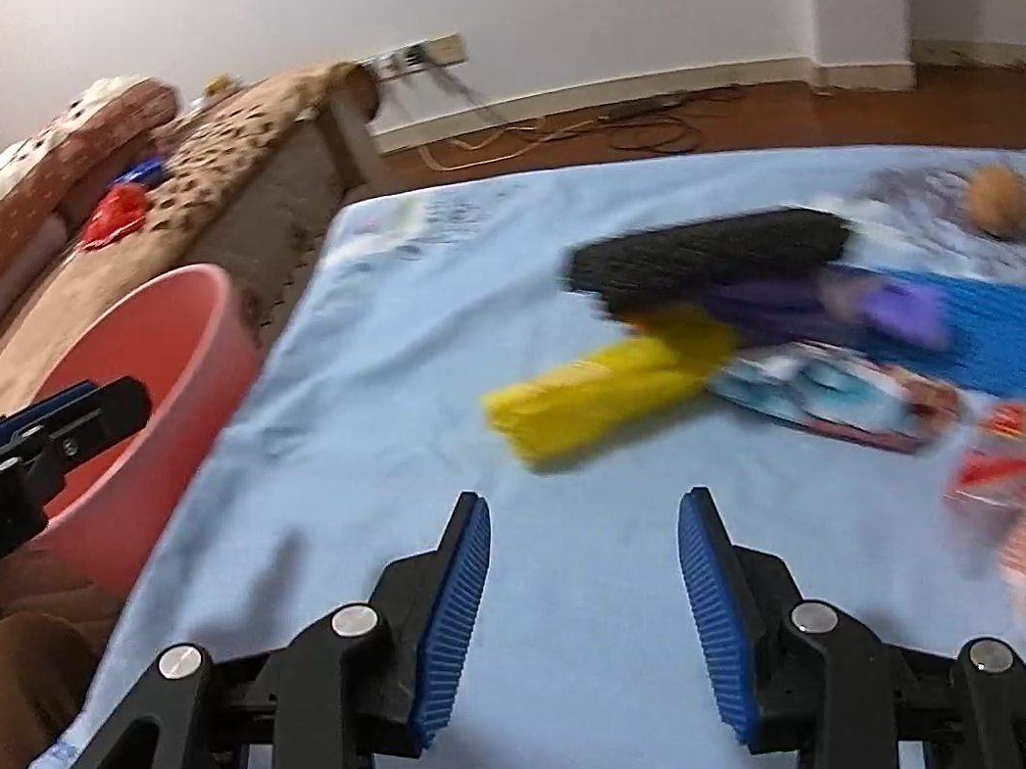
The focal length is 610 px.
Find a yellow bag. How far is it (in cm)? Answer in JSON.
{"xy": [552, 414], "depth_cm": 21.2}
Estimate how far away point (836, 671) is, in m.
0.063
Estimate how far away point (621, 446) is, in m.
0.222
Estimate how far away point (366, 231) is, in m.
0.366
